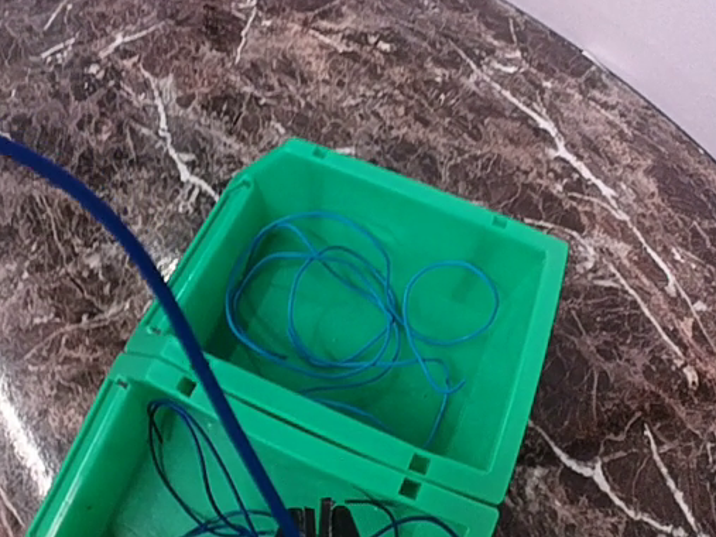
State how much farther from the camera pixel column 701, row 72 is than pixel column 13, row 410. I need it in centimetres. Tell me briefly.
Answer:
That's about 13.2 cm.
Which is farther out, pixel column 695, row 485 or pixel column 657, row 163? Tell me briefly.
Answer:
Pixel column 657, row 163, it's more distant.
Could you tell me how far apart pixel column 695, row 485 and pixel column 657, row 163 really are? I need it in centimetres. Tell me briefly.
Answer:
Around 25.5 cm.
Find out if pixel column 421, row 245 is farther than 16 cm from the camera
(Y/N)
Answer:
Y
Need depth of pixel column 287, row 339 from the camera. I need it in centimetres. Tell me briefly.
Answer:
Roughly 25.9 cm from the viewpoint.
